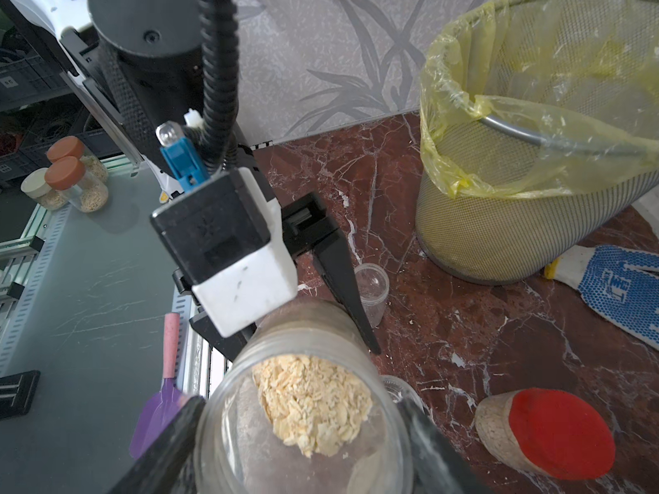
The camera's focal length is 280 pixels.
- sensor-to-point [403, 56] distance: 0.699 m
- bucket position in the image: [508, 231]
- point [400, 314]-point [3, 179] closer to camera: point [400, 314]
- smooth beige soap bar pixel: not visible
